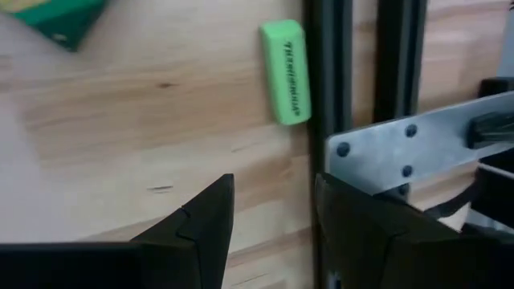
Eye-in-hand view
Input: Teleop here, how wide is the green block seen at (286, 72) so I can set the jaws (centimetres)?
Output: about 2.4cm
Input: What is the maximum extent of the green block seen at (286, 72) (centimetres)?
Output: about 6.0cm
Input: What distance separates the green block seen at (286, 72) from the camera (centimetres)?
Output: about 15.0cm
